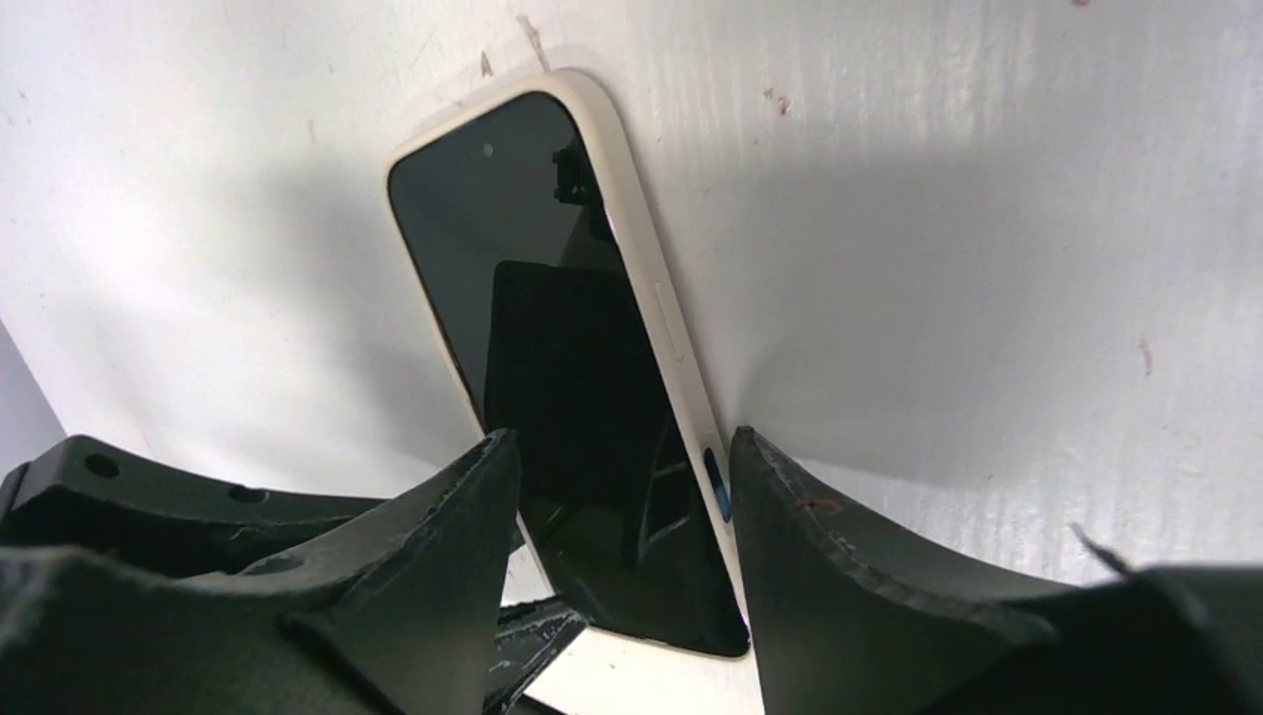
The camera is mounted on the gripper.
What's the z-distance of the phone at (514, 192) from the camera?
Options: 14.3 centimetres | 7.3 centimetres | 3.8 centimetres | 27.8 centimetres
14.3 centimetres

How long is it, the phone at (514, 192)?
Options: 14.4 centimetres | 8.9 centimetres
14.4 centimetres

